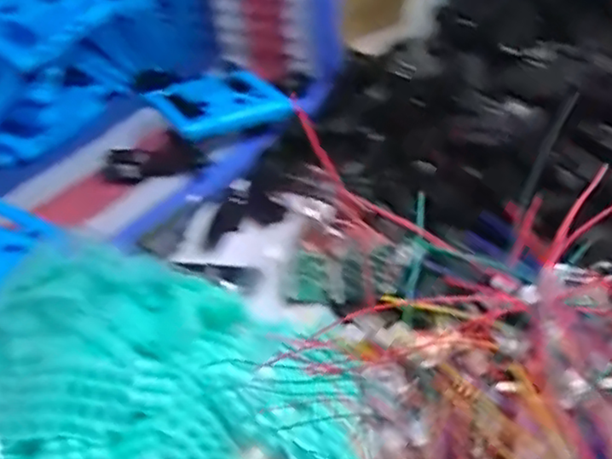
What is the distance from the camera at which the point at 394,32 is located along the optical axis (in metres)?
1.18

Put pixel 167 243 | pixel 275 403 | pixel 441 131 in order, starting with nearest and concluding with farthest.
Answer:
pixel 275 403 < pixel 167 243 < pixel 441 131

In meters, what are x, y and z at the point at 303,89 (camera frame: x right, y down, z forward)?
(-0.004, -0.213, 1.020)

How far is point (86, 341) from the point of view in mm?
556

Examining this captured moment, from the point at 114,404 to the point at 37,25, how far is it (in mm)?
560

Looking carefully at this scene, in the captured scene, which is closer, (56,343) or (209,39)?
(56,343)

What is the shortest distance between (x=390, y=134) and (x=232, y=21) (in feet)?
1.35

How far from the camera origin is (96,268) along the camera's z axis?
2.061 feet

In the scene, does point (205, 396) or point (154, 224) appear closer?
point (205, 396)

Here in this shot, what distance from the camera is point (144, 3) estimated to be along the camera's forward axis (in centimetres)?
101.9

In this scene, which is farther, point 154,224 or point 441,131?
point 441,131

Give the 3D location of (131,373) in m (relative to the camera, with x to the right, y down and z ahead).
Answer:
(-0.144, 0.119, 0.536)

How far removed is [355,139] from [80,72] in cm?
41.4

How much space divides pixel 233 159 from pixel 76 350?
39.5 cm

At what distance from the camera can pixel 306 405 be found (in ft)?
1.79

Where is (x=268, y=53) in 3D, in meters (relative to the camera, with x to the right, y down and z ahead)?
(-0.062, -0.283, 1.071)

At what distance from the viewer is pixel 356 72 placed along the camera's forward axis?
93.0cm

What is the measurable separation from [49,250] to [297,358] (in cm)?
26.4

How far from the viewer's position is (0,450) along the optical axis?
1.620ft

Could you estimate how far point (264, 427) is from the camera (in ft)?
1.77

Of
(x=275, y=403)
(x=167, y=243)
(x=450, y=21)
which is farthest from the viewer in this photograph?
(x=450, y=21)

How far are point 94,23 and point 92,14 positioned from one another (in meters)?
0.01

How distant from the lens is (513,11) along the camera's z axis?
0.87m
